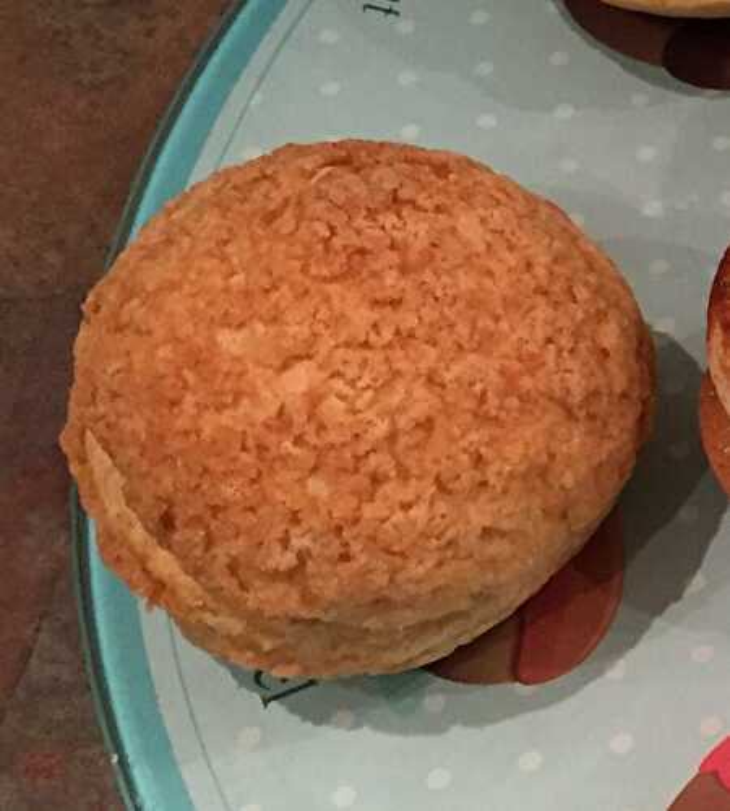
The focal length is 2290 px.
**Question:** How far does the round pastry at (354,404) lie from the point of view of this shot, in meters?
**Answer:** 0.260 m

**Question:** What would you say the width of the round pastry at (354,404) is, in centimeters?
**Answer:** 6.8 cm

